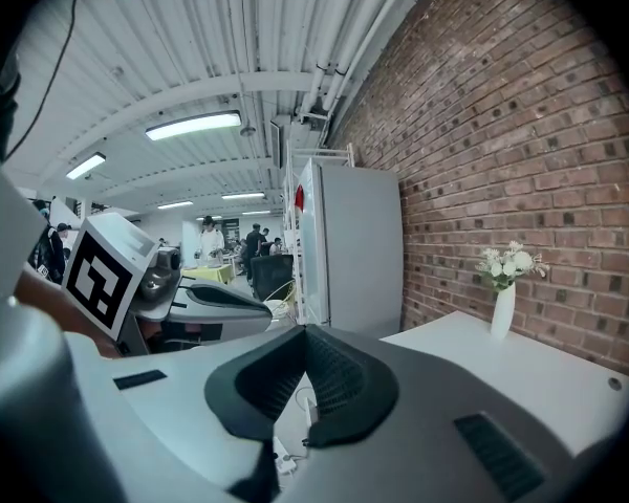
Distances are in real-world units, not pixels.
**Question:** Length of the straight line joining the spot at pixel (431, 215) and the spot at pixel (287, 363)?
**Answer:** They're about 94 cm apart.

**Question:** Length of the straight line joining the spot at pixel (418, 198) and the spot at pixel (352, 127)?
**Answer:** They're about 115 cm apart.

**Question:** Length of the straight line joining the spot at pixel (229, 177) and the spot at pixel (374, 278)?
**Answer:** They're about 407 cm apart.

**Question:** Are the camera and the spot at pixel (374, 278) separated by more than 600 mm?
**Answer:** yes

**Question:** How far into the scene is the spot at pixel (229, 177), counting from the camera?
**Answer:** It's about 342 cm away.

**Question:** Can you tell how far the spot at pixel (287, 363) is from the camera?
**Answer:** I'd say 8 cm.

